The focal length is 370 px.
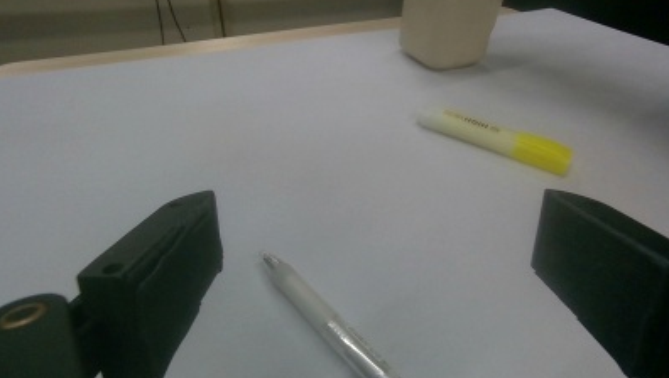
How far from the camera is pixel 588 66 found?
1.401 ft

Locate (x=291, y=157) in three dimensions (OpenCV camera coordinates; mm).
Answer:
(-31, -23, 269)

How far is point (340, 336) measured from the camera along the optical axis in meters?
0.166

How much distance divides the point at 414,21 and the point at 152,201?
0.316 meters

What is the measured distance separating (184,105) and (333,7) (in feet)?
4.867

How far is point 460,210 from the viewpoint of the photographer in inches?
9.28

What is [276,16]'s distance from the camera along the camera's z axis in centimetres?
150.8

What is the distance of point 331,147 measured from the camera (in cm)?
28.1

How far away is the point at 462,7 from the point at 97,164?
346 millimetres

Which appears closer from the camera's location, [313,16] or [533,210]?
[533,210]

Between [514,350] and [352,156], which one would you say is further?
[352,156]

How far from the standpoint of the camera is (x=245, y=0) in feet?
4.636

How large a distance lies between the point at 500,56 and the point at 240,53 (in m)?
0.306

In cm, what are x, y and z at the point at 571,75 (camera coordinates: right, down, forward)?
(26.9, -12.9, 40.6)

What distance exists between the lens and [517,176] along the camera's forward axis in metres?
0.265

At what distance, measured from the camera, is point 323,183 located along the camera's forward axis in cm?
25.0

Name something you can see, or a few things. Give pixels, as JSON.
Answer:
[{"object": "clear pen", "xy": [333, 328]}]

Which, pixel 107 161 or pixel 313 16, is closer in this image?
pixel 107 161
